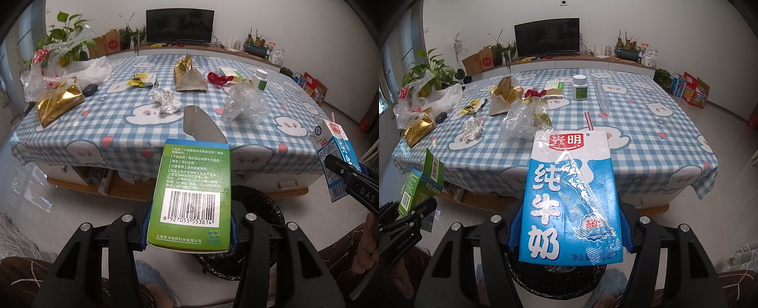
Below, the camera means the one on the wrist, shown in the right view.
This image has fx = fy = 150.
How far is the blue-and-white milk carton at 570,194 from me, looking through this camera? Approximately 9.3 cm.
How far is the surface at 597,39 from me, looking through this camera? Approximately 127.2 cm.
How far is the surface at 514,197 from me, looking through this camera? Approximately 51.3 cm.
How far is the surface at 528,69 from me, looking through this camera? Approximately 138.8 cm.
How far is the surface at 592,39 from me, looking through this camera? Approximately 127.9 cm.
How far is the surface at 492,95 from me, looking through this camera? Approximately 31.5 cm.
